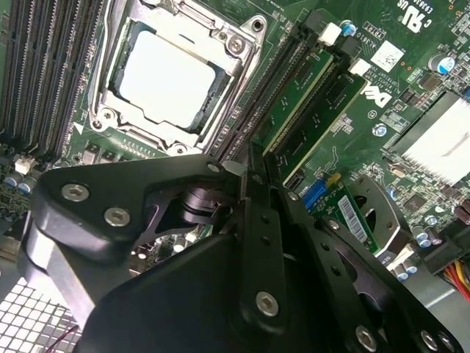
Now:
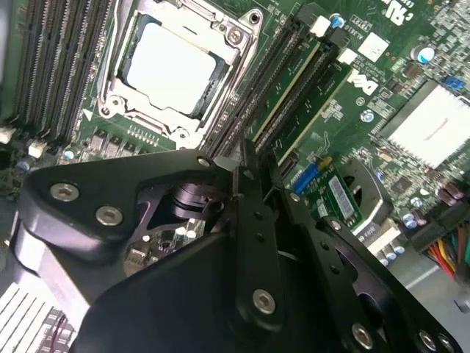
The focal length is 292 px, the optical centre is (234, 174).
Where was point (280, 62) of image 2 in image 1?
[285, 73]
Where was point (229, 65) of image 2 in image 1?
[230, 76]
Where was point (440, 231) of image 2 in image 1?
[457, 252]
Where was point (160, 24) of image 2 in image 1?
[154, 32]
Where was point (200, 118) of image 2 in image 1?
[198, 132]
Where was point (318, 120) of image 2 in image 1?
[327, 135]
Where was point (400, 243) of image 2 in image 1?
[413, 263]
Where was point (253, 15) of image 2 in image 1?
[256, 22]
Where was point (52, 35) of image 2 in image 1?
[38, 44]
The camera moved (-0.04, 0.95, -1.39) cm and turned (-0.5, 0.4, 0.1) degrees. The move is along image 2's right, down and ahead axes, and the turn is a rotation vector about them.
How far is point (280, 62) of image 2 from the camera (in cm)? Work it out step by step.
Same point in image 1: (285, 73)
Lens distortion: small
With the camera's turn undone = (285, 73) rotated by (0.5, -0.4, -0.1) degrees = (283, 70)
Disparity in y = 70 − 62 = 8 px, too small to triangulate
Depth ≈ 16.9 cm
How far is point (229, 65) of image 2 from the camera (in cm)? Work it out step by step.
Same point in image 1: (230, 76)
Lens distortion: small
With the camera's turn undone = (230, 76) rotated by (0.5, -0.4, -0.1) degrees = (228, 73)
Disparity in y = 73 − 65 = 8 px, too small to triangulate
Depth ≈ 16.8 cm
